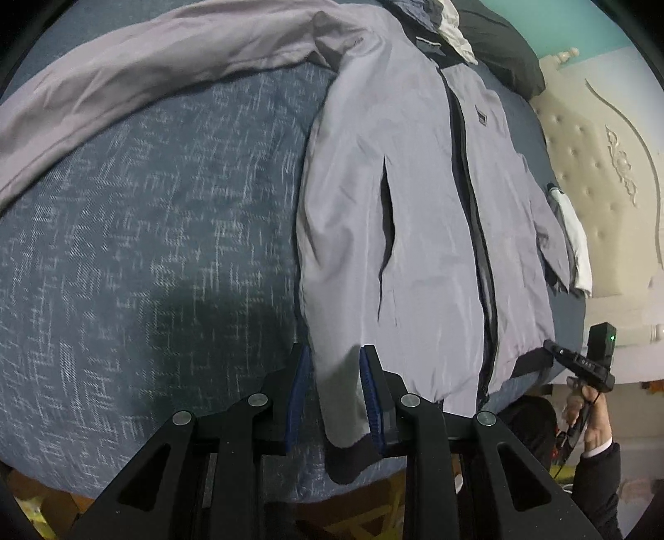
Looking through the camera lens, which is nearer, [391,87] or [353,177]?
[353,177]

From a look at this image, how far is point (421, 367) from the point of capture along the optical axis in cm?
17.4

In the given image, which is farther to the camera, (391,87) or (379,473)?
(391,87)

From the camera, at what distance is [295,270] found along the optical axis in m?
0.164

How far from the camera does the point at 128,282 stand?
4.36 inches

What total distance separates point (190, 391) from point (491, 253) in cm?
35.7

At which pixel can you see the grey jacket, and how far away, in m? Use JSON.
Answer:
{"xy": [415, 233], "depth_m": 0.209}

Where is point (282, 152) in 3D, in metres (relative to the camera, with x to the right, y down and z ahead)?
(-0.036, -0.097, 0.171)

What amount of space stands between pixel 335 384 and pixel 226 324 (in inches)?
2.77

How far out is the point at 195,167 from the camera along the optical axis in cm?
13.8

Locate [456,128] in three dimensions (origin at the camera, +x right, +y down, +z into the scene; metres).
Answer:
(0.192, -0.237, 0.306)

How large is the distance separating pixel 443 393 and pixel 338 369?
0.105 metres

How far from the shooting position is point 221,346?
133 millimetres

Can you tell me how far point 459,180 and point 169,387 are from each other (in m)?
0.359

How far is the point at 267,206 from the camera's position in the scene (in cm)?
16.1

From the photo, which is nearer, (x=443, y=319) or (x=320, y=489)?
(x=320, y=489)

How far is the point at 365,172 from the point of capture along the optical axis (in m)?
0.169

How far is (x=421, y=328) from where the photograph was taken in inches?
7.29

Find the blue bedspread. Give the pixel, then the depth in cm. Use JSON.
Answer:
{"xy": [166, 233], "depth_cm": 12.6}
